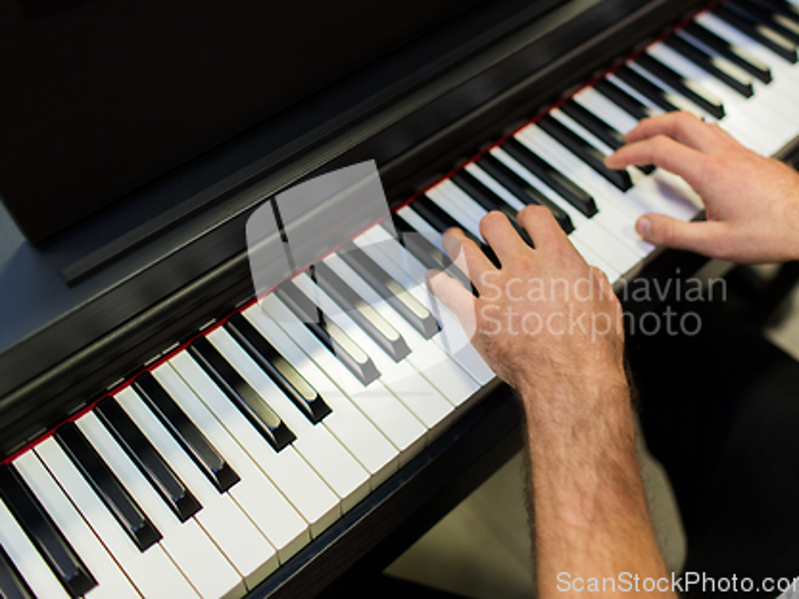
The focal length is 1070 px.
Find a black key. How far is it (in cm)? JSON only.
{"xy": [108, 486], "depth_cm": 61.6}
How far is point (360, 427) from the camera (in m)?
0.65
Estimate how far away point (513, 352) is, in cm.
65.4
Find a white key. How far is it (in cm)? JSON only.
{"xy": [210, 500], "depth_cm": 62.3}
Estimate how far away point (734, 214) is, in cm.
73.1
